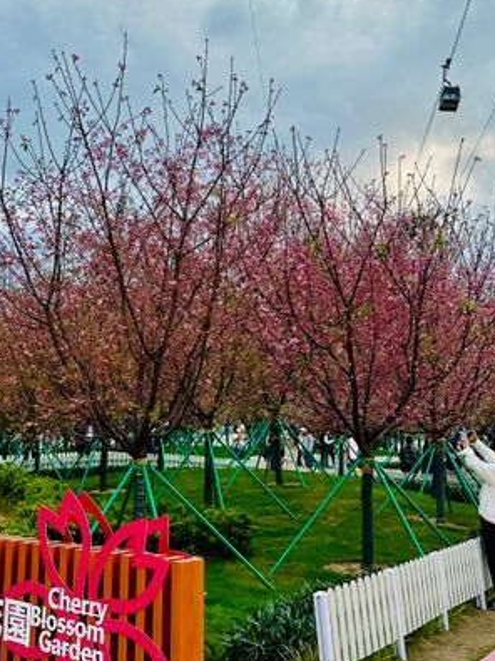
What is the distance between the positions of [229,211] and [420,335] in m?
2.48

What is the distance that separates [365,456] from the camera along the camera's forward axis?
930 cm

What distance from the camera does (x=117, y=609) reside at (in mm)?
4213

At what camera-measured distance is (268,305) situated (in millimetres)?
9884

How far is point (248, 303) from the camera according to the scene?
10172mm

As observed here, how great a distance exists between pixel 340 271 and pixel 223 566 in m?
3.92

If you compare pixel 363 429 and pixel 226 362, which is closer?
pixel 363 429

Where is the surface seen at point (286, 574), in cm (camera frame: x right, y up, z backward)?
(46, -293, -1032)

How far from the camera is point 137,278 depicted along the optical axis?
9883 mm

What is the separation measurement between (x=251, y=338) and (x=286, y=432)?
10.9 meters

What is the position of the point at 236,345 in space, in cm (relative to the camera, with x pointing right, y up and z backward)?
(-15, -20, -1116)

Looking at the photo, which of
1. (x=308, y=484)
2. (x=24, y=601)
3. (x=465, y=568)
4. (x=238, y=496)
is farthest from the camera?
(x=308, y=484)

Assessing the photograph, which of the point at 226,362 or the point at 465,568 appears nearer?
the point at 465,568

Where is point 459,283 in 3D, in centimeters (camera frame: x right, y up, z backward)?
(305, 67, -1281)

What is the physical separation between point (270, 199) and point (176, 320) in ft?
16.5

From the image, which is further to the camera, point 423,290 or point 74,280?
point 74,280

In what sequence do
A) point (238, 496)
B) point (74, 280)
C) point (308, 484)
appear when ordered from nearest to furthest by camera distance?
point (74, 280) < point (238, 496) < point (308, 484)

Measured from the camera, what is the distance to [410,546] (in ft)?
40.9

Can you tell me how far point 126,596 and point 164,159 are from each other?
6204 mm

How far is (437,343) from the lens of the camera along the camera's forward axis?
9.92 m

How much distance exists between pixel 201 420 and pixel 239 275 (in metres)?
4.03

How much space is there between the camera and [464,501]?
20.7m

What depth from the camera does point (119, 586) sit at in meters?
4.22
